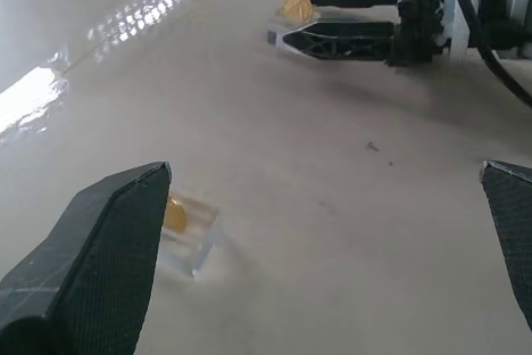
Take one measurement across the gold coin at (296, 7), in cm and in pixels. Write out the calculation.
True size: about 2.4 cm
Opposite edges: (281, 7), (313, 7)
Size in the image = 313 - 281 = 32 px
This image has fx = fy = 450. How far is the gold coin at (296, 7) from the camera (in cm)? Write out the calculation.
Distance = focal length * true size / size in the image = 450 * 2.4 / 32 = 33.8 cm
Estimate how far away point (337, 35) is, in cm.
28.9
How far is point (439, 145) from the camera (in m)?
0.25
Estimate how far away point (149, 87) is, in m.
0.27
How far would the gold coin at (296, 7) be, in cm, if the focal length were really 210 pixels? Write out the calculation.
Distance = focal length * true size / size in the image = 210 * 2.4 / 32 = 15.8 cm
